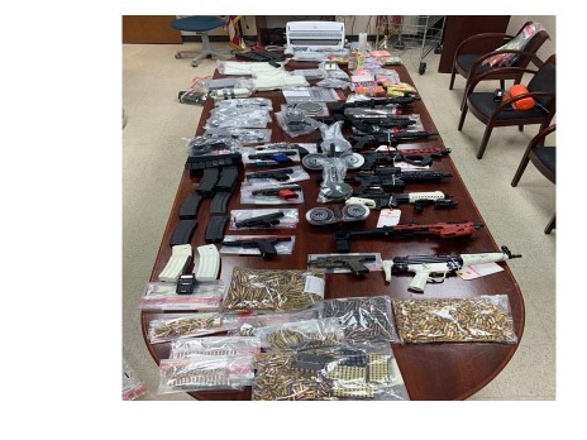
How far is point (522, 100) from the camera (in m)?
3.263
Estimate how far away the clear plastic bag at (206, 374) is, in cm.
125.0
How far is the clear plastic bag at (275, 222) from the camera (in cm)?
176.2
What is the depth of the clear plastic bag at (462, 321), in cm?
138.1
